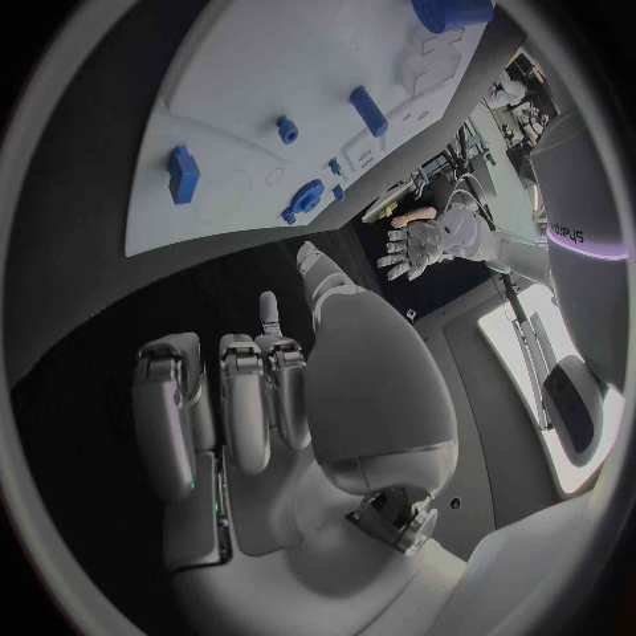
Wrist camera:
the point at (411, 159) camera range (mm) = 415
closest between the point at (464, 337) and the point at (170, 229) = point at (170, 229)
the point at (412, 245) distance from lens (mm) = 382
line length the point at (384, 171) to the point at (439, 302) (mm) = 3442
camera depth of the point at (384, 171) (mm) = 396
